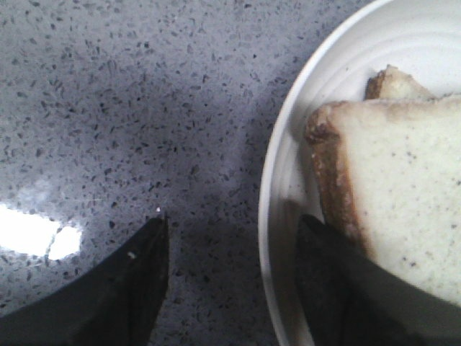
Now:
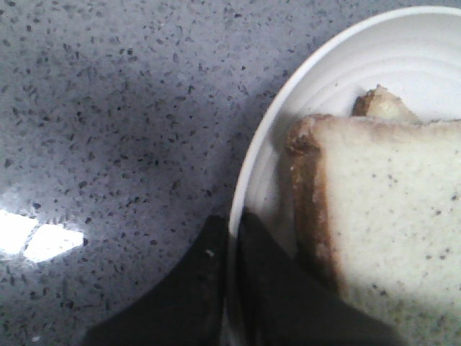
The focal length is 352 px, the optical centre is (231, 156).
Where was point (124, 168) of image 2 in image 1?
[146, 155]
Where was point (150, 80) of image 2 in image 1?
[166, 71]
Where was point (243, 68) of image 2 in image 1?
[255, 56]
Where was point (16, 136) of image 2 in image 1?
[45, 128]
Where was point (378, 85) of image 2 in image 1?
[388, 65]
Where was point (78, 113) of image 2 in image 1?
[101, 104]
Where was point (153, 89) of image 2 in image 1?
[169, 80]
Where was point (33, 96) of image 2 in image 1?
[59, 89]
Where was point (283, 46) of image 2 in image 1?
[292, 33]
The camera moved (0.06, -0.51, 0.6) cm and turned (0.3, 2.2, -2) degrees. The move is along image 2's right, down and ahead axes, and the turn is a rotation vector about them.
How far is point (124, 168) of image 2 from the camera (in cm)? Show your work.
Same point in image 1: (146, 155)
Lens distortion: small
Without the rotation = (146, 155) rotated by (-0.3, -2.2, 2) degrees = (132, 154)
Shift in y = 154 - 168 = -14 px
Pixels from centre = 154 - 156 = -2 px
Depth = (focal length · move down - pixels from centre · move ahead) / shift = (352 · (-0.51) - (-2) · 0.6) / (-14) = (-179.52 - (-1.2)) / (-14) = -178.32 / (-14) = 12.7 cm
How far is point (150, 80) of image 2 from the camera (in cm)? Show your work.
Same point in image 1: (166, 71)
Lens distortion: small
Without the rotation = (166, 71) rotated by (-0.3, -2.2, 2) degrees = (155, 70)
Shift in y = 70 - 80 = -10 px
Pixels from centre = 70 - 156 = -86 px
Depth = (focal length · move down - pixels from centre · move ahead) / shift = (352 · (-0.51) - (-86) · 0.6) / (-10) = (-179.52 - (-51.6)) / (-10) = -127.92 / (-10) = 12.8 cm
